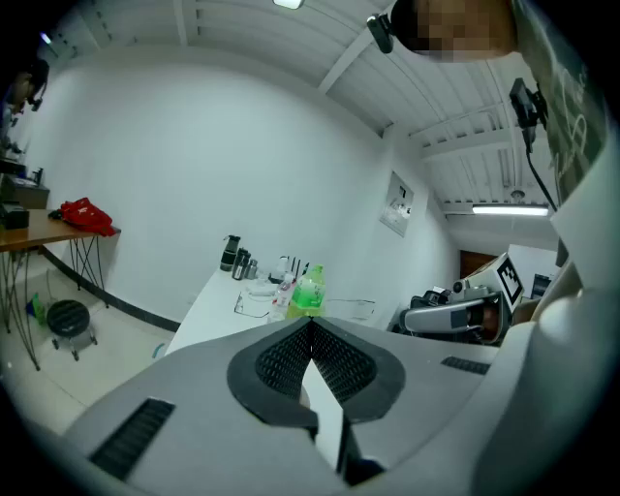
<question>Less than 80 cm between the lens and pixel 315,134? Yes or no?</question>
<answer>no</answer>
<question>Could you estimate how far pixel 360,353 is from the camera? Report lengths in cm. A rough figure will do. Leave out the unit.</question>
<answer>6</answer>
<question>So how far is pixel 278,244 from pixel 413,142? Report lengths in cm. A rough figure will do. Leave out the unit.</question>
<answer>214</answer>
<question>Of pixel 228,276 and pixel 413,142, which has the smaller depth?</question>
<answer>pixel 228,276</answer>
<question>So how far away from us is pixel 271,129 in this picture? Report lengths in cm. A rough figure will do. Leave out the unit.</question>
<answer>103</answer>
